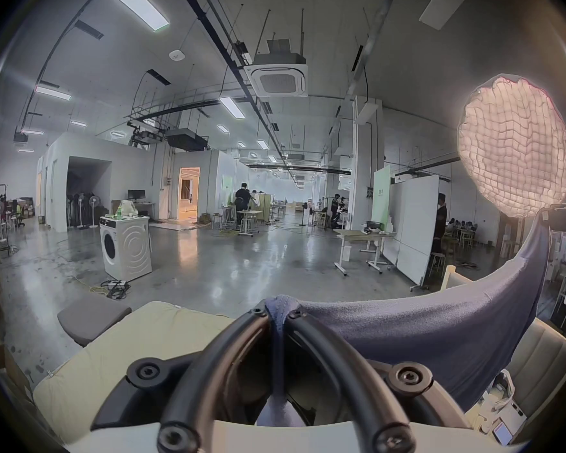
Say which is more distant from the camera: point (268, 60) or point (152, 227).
point (152, 227)
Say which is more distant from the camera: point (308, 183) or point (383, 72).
point (308, 183)
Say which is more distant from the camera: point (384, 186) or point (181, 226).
point (181, 226)
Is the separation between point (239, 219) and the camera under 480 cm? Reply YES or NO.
NO.
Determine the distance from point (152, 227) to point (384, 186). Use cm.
714
